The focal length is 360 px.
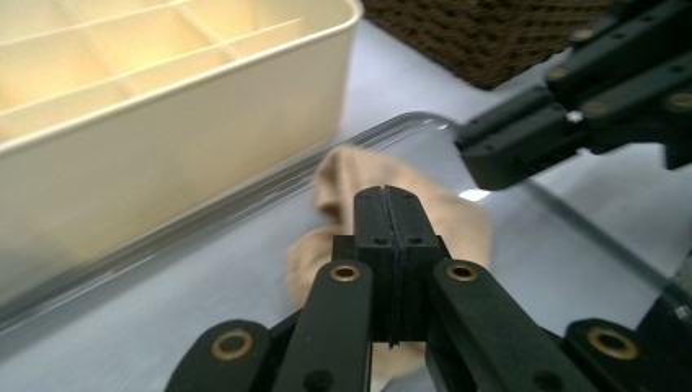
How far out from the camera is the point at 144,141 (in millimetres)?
140

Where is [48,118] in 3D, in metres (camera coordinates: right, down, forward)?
(-0.146, -0.038, 0.172)

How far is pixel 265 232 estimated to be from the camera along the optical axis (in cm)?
18.5

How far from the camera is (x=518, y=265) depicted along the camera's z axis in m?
0.183

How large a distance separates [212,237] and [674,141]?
0.618ft

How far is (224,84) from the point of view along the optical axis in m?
0.147

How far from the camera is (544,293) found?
17.4cm

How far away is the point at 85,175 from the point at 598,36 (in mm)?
210

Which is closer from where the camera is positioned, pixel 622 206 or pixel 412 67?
pixel 622 206

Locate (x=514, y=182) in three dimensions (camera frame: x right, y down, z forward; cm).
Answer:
(6.6, -0.6, 13.9)

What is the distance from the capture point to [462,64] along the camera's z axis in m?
0.276

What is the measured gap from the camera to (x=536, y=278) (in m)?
0.179

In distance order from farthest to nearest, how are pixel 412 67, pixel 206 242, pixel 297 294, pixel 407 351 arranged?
pixel 412 67, pixel 206 242, pixel 297 294, pixel 407 351

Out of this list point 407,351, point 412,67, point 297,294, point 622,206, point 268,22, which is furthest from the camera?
point 412,67

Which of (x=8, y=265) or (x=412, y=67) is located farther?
(x=412, y=67)

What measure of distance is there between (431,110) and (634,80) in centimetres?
14.6

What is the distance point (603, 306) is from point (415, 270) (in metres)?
0.160

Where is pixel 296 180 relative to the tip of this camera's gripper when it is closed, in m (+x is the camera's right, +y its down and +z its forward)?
(-0.039, -0.017, 0.092)

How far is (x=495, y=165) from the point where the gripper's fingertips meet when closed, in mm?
56

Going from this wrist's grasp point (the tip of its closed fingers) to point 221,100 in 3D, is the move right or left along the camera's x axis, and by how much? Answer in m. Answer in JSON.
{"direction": "left", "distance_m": 0.063}

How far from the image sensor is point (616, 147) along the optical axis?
12.0 cm

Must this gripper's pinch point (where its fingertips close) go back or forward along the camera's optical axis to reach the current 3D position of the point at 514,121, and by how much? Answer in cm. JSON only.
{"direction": "forward", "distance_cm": 2.8}

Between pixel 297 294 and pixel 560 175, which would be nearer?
pixel 297 294

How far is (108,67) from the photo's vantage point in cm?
19.1

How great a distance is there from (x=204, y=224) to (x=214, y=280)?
3.2cm

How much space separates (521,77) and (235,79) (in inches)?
9.55

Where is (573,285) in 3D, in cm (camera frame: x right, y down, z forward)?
(11.5, 4.5, 17.8)
